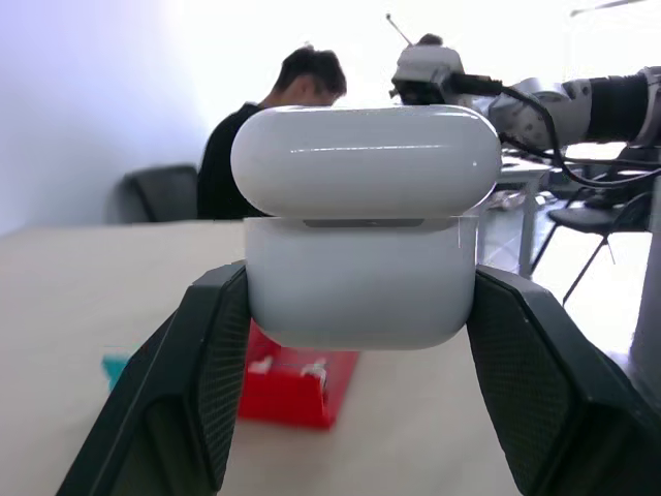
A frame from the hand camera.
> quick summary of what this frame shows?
A glossy white earbud-style case is held between two black gripper jaws over a pale table, with a blurry red tray, a person and a robot arm behind it.
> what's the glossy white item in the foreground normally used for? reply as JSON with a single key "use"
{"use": "storing and charging wireless earbuds"}
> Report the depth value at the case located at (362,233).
8.6 centimetres
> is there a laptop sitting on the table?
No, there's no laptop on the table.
